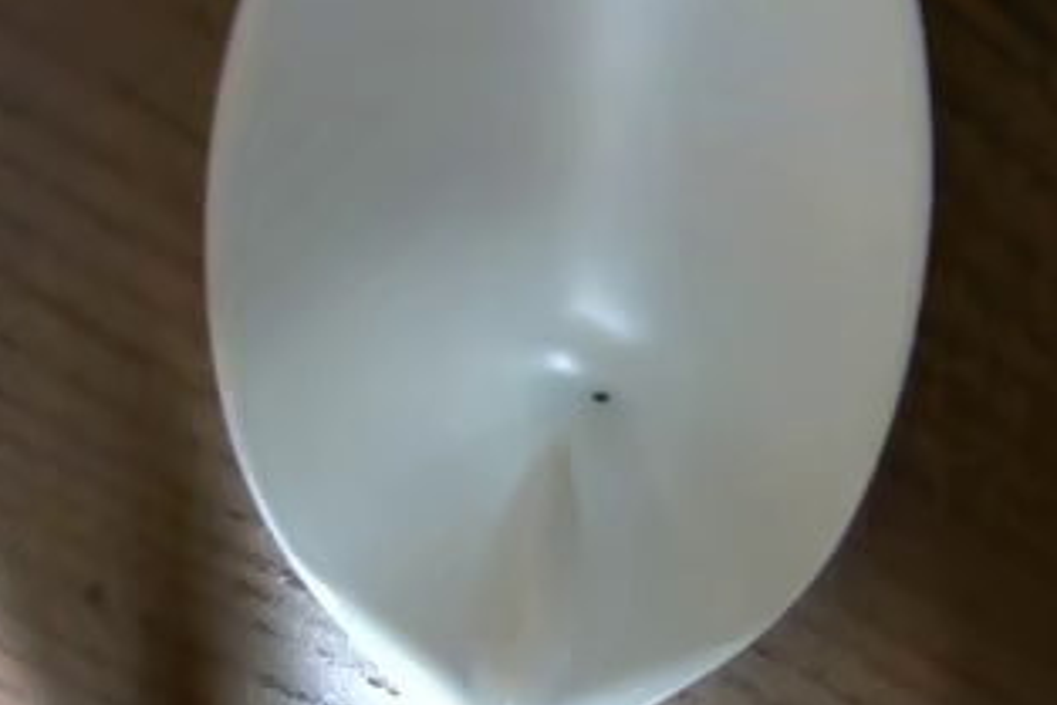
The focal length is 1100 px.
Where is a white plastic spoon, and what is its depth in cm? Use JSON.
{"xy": [572, 285], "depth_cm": 6.9}
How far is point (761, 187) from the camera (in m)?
0.066
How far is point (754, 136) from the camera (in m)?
0.064
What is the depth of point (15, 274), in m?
0.071
